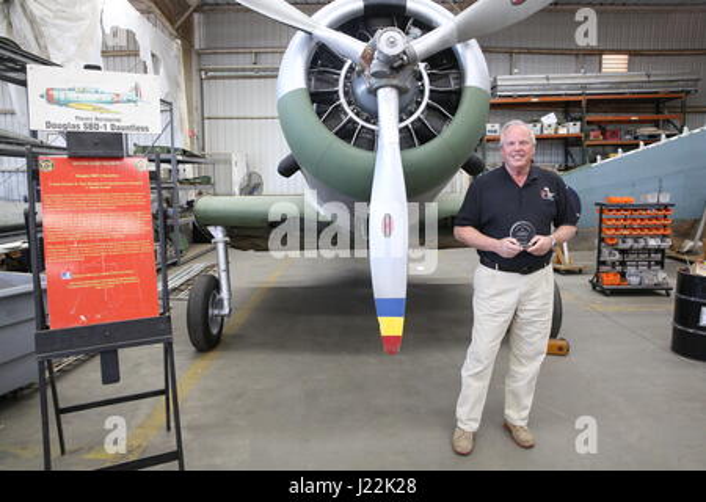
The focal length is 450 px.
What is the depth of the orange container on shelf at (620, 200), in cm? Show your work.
Opposite edges: (605, 200), (634, 200)
Real size ≈ 33.3 cm
Size in the image = 634 - 605 = 29 px
Depth = focal length × real size / size in the image = 450 × 33.3 / 29 = 516.7 cm
